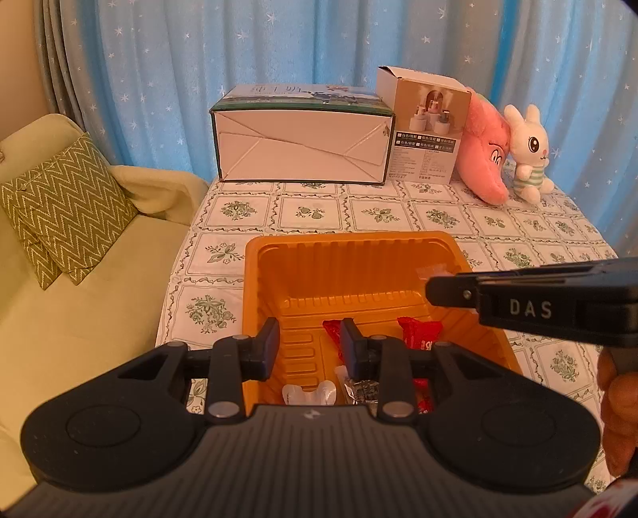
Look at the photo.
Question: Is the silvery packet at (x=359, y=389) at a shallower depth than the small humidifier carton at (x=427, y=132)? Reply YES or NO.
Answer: YES

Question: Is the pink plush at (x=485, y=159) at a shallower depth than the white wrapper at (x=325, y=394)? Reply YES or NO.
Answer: NO

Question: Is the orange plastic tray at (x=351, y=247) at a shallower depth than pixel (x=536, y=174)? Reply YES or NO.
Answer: YES

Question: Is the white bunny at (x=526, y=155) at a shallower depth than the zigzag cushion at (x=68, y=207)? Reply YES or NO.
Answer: YES

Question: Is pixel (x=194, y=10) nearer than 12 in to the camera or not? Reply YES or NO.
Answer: NO

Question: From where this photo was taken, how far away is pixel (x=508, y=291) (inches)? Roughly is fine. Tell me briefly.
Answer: Pixel (x=508, y=291) sits 4 in from the camera.

